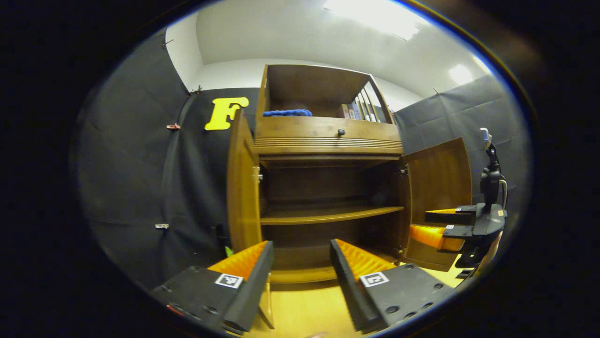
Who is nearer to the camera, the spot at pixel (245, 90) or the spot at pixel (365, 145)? The spot at pixel (365, 145) is nearer the lens.
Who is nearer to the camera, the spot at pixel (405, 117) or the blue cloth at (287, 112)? The blue cloth at (287, 112) is nearer the lens.
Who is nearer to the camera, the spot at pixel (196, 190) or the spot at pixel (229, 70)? The spot at pixel (196, 190) is nearer the lens.
